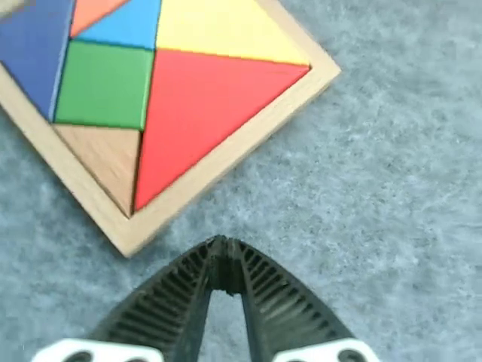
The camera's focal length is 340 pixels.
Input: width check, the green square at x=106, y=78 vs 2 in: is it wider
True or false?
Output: False.
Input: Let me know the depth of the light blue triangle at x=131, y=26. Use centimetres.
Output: Approximately 14.7 cm.
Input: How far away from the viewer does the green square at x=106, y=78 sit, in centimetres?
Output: Approximately 14.1 cm.
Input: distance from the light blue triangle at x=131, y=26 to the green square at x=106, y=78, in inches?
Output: Approximately 1.0 in.
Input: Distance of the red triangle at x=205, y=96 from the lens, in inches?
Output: Approximately 5.7 in.
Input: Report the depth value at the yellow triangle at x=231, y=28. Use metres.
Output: Approximately 0.152 m.
